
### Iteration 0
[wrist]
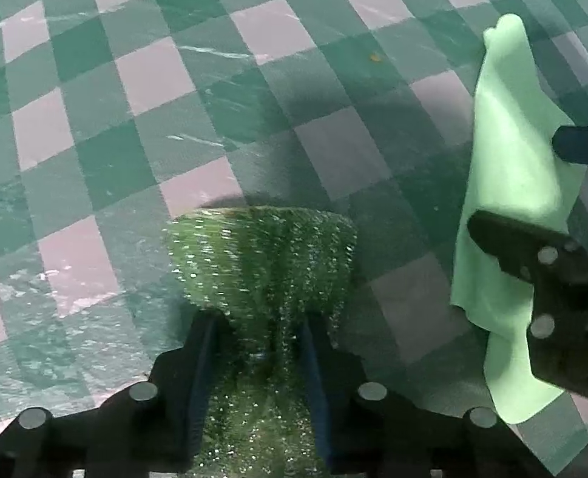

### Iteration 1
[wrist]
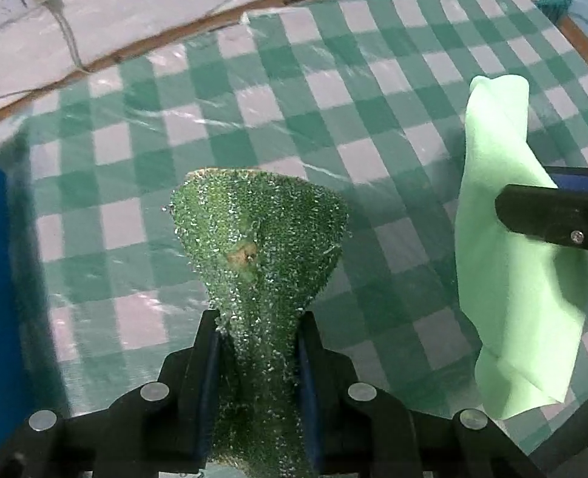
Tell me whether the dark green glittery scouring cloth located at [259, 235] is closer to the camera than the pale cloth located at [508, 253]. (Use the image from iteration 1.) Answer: yes
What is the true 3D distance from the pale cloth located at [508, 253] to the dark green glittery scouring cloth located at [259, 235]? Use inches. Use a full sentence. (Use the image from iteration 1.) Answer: The segment joining the pale cloth located at [508, 253] and the dark green glittery scouring cloth located at [259, 235] has a length of 4 inches.
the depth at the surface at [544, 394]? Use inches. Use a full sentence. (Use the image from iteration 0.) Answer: From the look of it, the surface at [544, 394] is 5 inches from the camera.
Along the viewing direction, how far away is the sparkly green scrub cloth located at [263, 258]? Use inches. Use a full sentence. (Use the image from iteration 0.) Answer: The z-distance from the camera to the sparkly green scrub cloth located at [263, 258] is 5 inches.
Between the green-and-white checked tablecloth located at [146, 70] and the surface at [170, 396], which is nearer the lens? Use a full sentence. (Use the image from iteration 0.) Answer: Of the two, the surface at [170, 396] and the green-and-white checked tablecloth located at [146, 70], the one nearest the camera is the surface at [170, 396].
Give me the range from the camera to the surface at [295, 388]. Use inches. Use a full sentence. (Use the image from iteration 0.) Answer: The surface at [295, 388] sits 5 inches from the camera.
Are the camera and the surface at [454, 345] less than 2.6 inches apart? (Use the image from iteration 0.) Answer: no
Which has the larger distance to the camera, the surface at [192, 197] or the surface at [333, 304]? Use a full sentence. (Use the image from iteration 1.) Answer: Depth comparison of the surface at [192, 197] and the surface at [333, 304]: the farther is the surface at [333, 304].
